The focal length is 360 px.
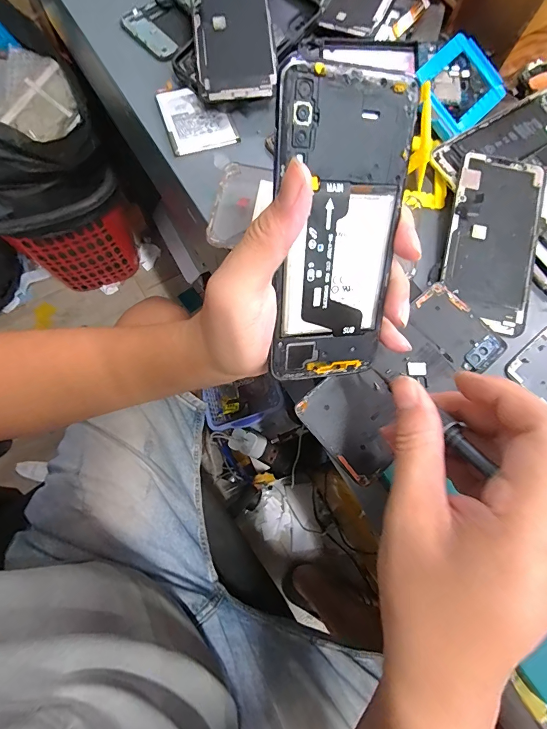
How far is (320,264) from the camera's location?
0.202m

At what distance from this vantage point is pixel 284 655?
1.463 feet

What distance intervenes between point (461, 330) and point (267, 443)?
20.22 inches

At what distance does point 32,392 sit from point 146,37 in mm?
361

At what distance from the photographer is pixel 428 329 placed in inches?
10.92

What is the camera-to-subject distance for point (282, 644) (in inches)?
17.95

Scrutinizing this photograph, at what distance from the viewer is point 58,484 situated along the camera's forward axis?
1.458 feet

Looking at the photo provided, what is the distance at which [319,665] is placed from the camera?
1.434 feet

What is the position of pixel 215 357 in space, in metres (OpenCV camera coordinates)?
(-0.034, -0.004, 0.211)

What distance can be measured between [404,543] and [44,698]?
254 millimetres

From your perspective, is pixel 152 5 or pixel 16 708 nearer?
pixel 16 708

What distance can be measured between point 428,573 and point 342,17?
1.552ft

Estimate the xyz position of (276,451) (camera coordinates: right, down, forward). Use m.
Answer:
(0.006, 0.176, 0.725)

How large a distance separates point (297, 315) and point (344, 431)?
9.3 centimetres

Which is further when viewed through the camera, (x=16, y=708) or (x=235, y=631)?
(x=235, y=631)

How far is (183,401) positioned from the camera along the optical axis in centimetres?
50.6

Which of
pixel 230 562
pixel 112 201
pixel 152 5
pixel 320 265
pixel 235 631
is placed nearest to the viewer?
pixel 320 265

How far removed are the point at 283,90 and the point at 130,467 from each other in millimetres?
420

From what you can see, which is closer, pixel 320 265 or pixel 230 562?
pixel 320 265

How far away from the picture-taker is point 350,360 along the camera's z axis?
238mm

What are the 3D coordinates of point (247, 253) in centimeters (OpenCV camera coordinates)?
(-1.2, -5.3, 17.2)

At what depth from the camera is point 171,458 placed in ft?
1.573

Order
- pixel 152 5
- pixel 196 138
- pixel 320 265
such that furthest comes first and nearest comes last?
1. pixel 152 5
2. pixel 196 138
3. pixel 320 265
